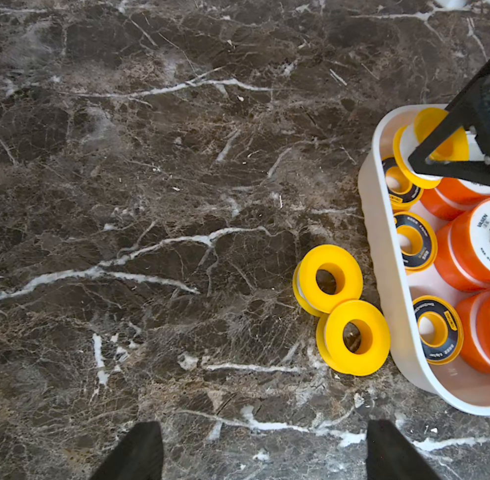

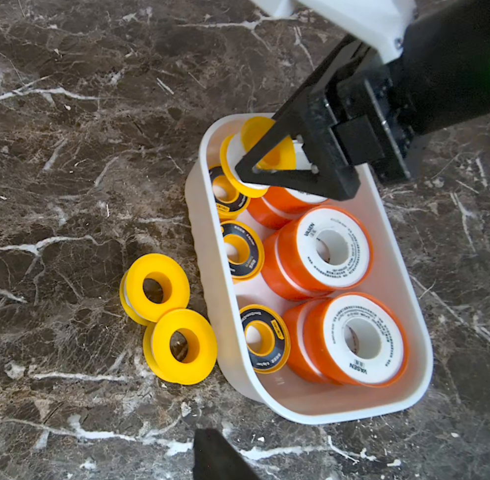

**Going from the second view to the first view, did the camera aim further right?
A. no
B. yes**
A.

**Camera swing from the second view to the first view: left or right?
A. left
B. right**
A.

